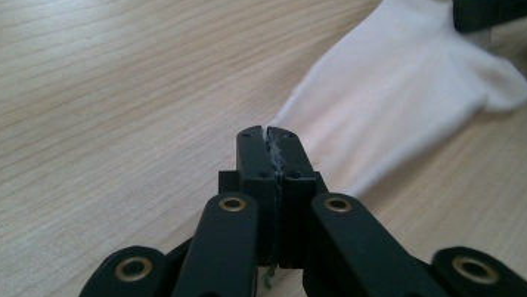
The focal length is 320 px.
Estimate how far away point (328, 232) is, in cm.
6.3
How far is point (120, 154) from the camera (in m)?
0.117
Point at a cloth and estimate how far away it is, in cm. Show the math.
Location: (403, 79)
Edge pixels: (339, 42), (435, 142)
Apparent size = sqrt((435 - 339)^2 + (142 - 42)^2) = 139 px
Real size ≈ 6.9 cm
Distance from the camera = focal length * real size / apparent size = 320 * 6.9 / 139 = 15.9 cm
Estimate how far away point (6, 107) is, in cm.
11.6
